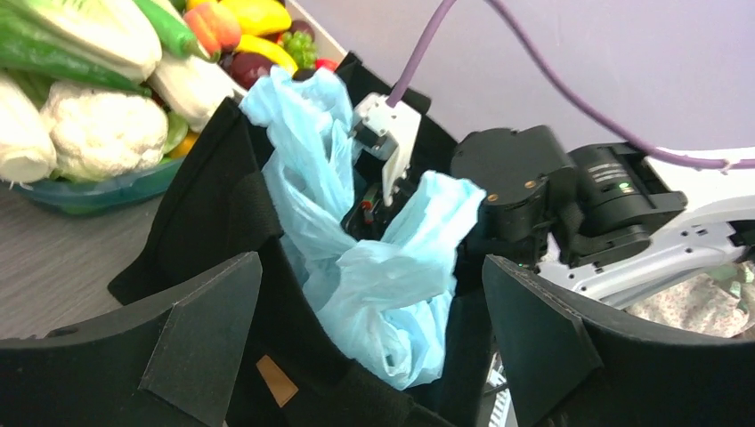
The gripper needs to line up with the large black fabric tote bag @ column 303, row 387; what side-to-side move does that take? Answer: 37 mm to the left
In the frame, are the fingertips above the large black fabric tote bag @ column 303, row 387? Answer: yes
